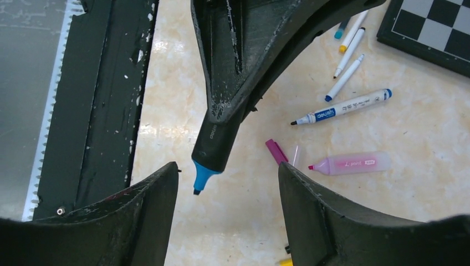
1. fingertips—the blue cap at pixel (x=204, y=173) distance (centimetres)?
2.2 centimetres
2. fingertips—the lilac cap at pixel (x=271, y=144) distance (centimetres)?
17.1 centimetres
